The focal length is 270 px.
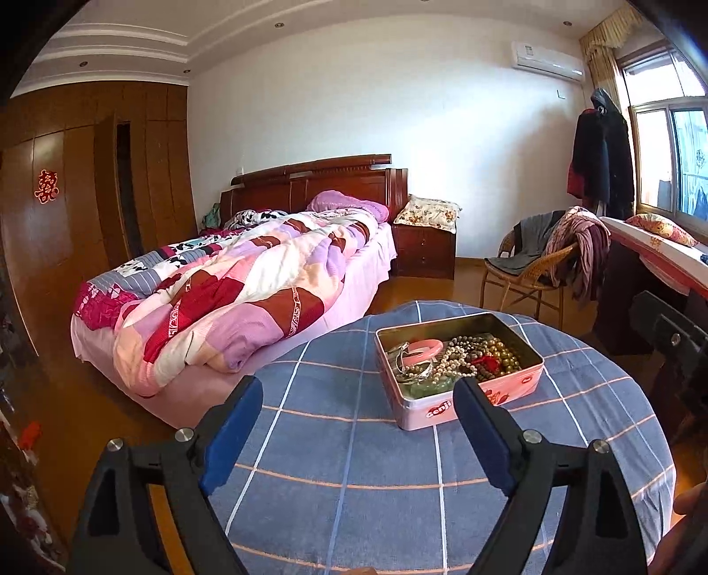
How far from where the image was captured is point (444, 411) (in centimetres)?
27.1

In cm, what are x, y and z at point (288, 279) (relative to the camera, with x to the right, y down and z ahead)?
(-23.5, -8.8, 91.0)

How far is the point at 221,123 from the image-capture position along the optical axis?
244.2 centimetres

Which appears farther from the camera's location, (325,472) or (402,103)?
(402,103)

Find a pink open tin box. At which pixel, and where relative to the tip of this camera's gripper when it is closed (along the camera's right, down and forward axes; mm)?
(523, 383), offset (205, 62, 150)

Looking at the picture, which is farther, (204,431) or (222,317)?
(222,317)

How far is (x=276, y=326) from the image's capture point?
2.169ft

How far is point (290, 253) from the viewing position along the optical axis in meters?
1.000

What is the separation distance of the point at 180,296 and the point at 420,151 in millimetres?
2267

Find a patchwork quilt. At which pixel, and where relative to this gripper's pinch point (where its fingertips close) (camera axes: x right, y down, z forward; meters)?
(231,288), offset (-0.425, -0.091, 0.720)

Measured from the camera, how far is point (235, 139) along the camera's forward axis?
250.3 cm

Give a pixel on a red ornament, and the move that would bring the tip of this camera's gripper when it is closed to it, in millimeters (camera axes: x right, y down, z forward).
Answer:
(485, 361), offset (170, 40, 195)

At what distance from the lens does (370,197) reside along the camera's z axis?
2.248 metres

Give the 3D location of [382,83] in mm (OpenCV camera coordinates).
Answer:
(245, -2090, 1934)

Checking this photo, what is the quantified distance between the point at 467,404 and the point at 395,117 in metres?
2.672

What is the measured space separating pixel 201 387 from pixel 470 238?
2.466m

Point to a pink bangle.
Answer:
(423, 348)

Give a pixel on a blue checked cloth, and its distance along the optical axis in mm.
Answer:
(355, 478), 225 mm

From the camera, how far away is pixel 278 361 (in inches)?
15.26

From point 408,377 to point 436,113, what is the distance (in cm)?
253.6

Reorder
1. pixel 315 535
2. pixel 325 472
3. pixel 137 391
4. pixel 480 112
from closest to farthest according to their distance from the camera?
pixel 315 535
pixel 325 472
pixel 137 391
pixel 480 112

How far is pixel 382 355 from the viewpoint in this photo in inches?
13.61
